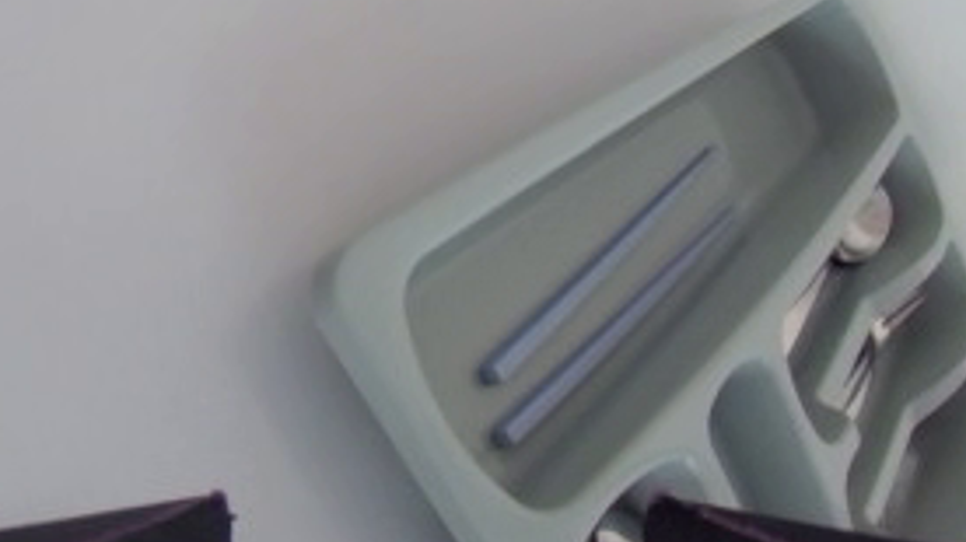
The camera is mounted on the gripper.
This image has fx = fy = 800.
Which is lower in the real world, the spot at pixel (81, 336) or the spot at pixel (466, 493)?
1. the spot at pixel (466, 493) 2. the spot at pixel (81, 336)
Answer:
2
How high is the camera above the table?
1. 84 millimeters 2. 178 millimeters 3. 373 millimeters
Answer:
2
